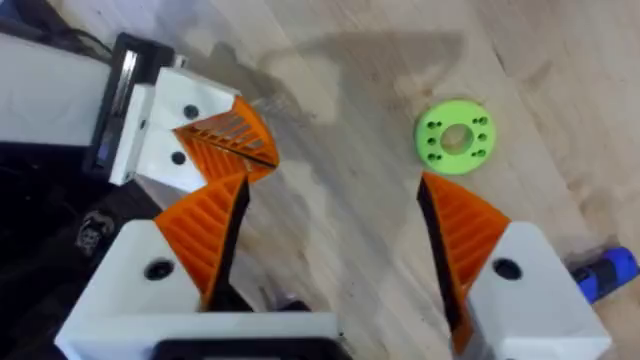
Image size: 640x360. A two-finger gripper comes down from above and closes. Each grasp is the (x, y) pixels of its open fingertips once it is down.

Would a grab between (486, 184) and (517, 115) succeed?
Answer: No

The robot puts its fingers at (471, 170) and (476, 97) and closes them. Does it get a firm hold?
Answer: Yes

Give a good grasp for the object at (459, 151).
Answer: [[422, 170], [451, 135]]

